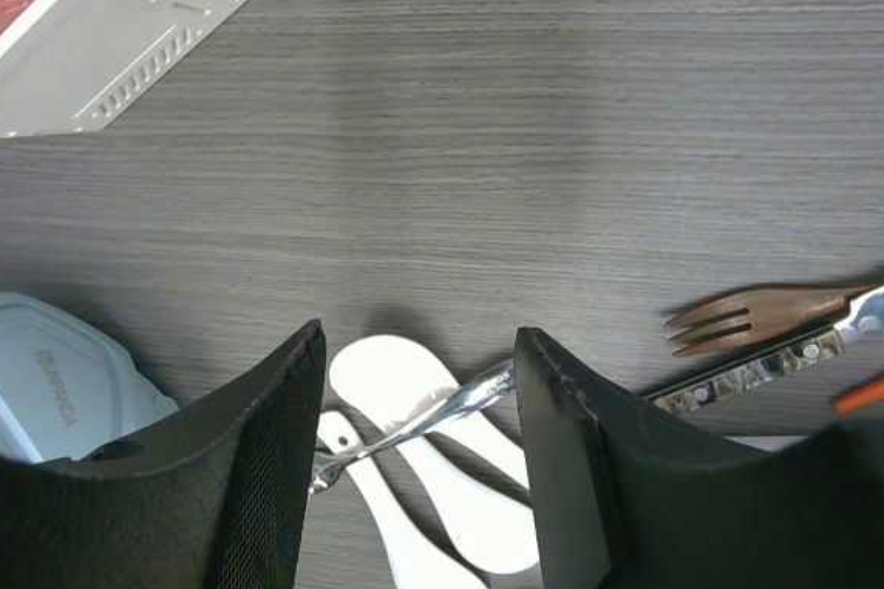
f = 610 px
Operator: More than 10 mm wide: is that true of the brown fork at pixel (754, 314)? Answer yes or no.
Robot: Yes.
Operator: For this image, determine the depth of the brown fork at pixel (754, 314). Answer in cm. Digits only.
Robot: 24.9
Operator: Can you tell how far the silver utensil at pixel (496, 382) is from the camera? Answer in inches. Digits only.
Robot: 10.5
